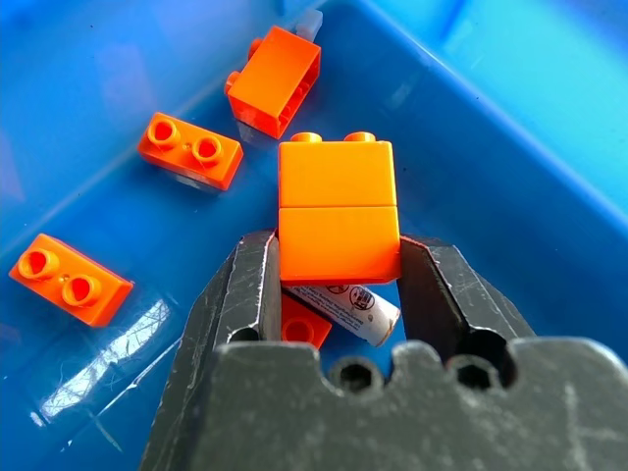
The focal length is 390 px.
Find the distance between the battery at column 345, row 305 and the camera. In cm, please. 11.6
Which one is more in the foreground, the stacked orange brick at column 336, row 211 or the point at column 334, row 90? stacked orange brick at column 336, row 211
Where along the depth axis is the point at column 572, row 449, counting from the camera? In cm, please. 4.1
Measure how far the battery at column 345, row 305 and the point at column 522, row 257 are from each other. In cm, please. 6.6
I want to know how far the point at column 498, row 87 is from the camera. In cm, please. 13.3
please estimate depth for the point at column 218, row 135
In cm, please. 12.5
